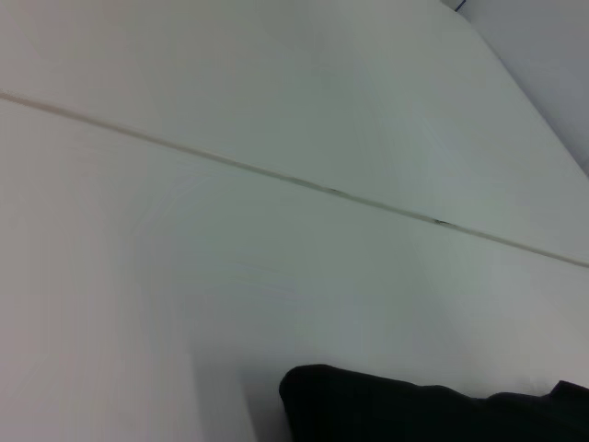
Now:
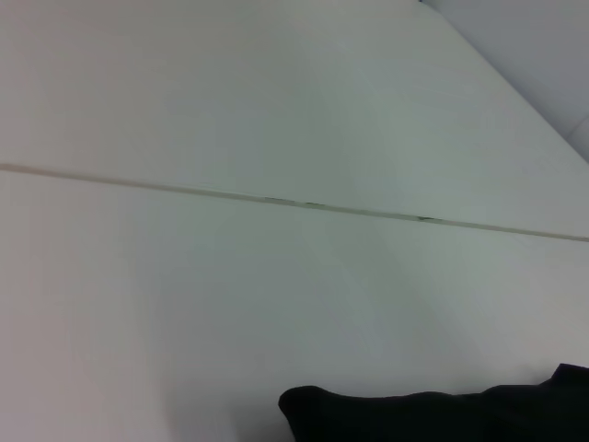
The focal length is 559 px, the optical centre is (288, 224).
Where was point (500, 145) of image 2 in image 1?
[518, 162]
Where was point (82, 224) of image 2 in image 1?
[111, 174]
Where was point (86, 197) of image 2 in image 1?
[117, 149]
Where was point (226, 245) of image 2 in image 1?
[247, 217]
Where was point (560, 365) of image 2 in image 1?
[560, 381]
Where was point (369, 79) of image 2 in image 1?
[398, 78]
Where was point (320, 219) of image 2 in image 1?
[340, 206]
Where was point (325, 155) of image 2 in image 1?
[350, 145]
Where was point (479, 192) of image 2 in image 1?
[494, 205]
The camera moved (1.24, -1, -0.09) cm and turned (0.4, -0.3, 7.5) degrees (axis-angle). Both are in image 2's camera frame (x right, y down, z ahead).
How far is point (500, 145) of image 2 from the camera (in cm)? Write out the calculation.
Same point in image 1: (518, 162)
Lens distortion: small
Corrected for the turn = (518, 162) rotated by (-0.4, 0.3, -7.5) degrees = (511, 136)
Shift in x = 511 - 500 = 11 px
Pixels from centre = 511 - 288 = 223 px
Depth = (focal length * move right - pixels from centre * move ahead) / shift = (559 * 1.24 - 223 * (-0.09)) / 11 = (693.16 - (-20.07)) / 11 = 713.23 / 11 = 64.8 cm
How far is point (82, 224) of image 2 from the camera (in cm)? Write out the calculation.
Same point in image 1: (111, 174)
Lens distortion: small
Corrected for the turn = (111, 174) rotated by (-0.4, 0.3, -7.5) degrees = (110, 201)
Shift in x = 110 - 82 = 28 px
Pixels from centre = 110 - 288 = -178 px
Depth = (focal length * move right - pixels from centre * move ahead) / shift = (559 * 1.24 - (-178) * (-0.09)) / 28 = (693.16 - 16.02) / 28 = 677.14 / 28 = 24.2 cm
